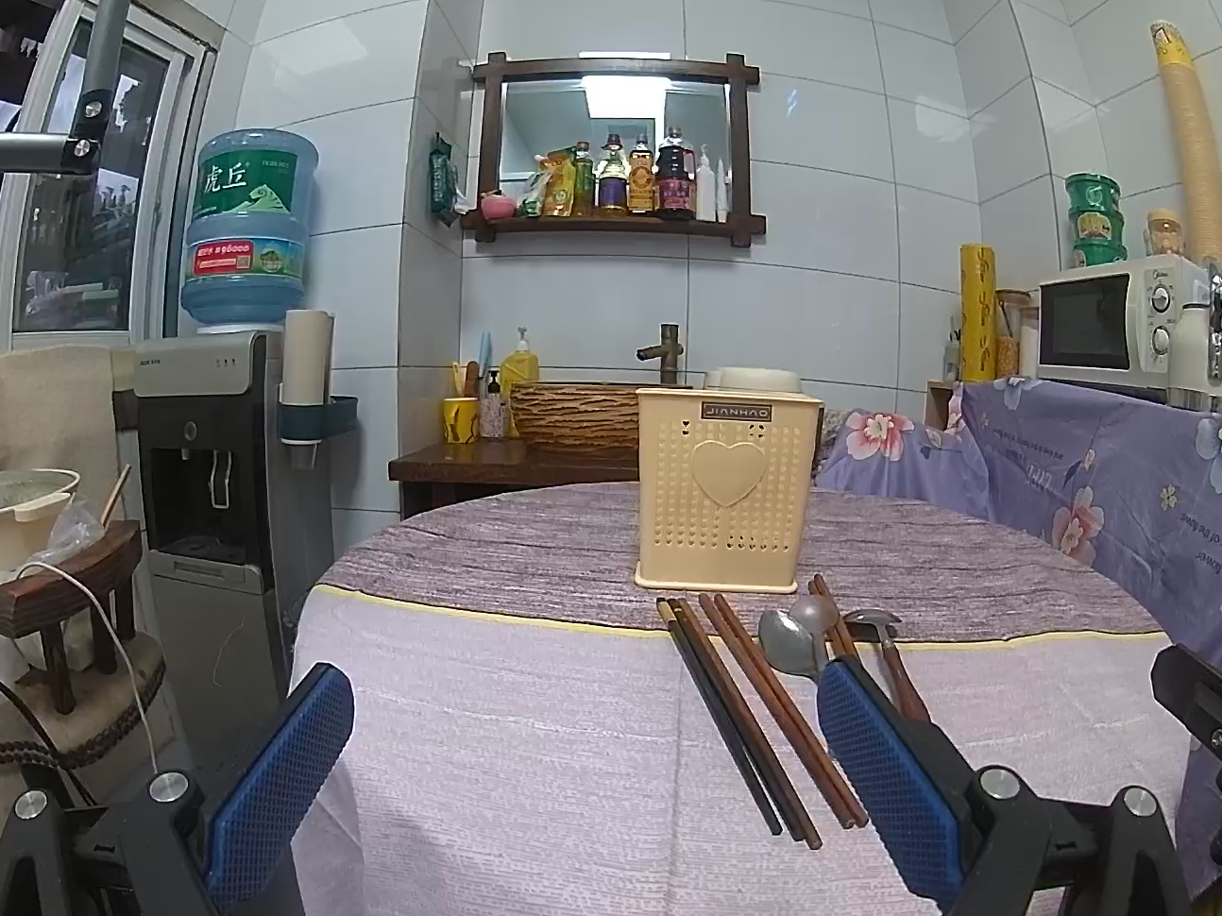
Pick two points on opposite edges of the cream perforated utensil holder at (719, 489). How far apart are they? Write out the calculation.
Actual size ≈ 13.0 cm
Edges: (640, 487), (807, 493)
Size in the image = sqrt((807 - 640)^2 + (493 - 487)^2) = 167 px
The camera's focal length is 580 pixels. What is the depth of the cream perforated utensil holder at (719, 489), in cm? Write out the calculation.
Distance from the camera = focal length * actual size / size in the image = 580 * 13.0 / 167 = 45.1 cm
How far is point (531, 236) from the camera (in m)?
1.40
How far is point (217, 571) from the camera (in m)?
0.90
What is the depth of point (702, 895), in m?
0.16
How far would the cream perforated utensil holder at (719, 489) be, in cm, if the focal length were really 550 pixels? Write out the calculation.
Distance from the camera = focal length * actual size / size in the image = 550 * 13.0 / 167 = 42.8 cm
